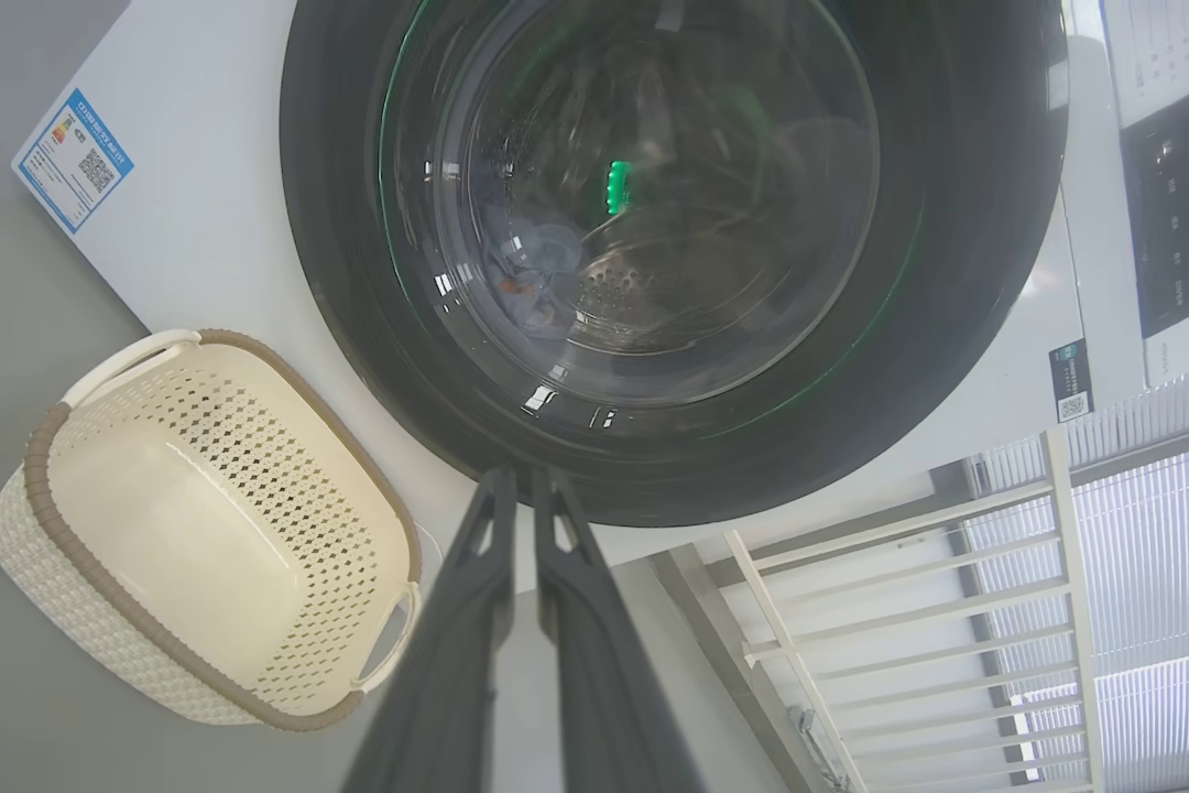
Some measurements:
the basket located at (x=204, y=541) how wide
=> 11.3 inches
